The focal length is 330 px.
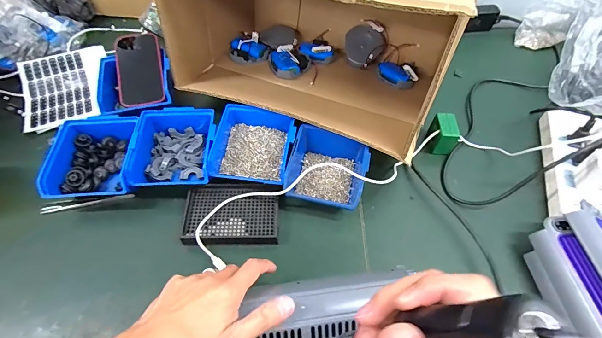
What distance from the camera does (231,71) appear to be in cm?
64.0

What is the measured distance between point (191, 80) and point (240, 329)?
0.438 metres

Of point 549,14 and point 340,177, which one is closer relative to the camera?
point 340,177

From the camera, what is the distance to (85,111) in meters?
0.627

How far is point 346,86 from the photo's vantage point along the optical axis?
64.1 centimetres

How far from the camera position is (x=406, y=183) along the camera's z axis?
0.530m

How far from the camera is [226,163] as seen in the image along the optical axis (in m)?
0.535

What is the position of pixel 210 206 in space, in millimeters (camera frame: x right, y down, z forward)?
(-135, 57, 498)

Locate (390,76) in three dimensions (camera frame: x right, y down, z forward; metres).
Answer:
(0.173, -0.180, 0.643)

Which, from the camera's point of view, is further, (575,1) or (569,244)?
(575,1)

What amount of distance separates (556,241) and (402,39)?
43.2 centimetres

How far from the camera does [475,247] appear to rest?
46.3 cm

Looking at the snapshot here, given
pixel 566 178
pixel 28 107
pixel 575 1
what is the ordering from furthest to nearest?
pixel 575 1
pixel 28 107
pixel 566 178

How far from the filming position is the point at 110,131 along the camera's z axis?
0.551 metres

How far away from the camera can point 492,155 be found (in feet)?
1.893

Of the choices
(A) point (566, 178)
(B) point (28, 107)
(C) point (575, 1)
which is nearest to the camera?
(A) point (566, 178)

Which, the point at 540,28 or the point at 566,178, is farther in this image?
the point at 540,28

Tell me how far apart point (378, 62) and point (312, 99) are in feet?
0.530

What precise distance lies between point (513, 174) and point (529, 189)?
0.033 meters

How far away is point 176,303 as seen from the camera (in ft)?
1.056

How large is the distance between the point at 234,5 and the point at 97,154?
0.383 meters

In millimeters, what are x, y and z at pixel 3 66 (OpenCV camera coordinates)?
(-581, -200, 647)

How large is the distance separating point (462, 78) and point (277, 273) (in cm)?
56.2
